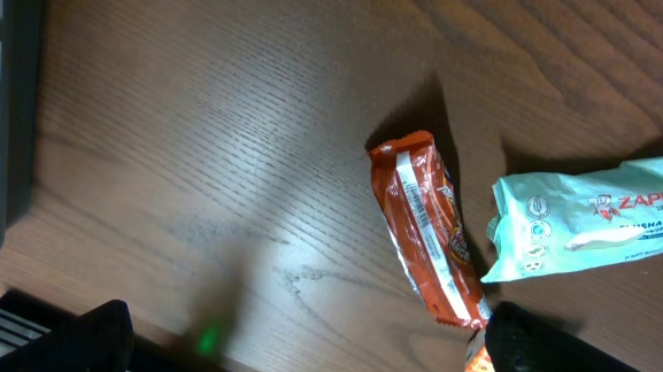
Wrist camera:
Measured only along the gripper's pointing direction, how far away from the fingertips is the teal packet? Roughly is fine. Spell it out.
Five inches.

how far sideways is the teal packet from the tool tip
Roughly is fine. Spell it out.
Six inches right.

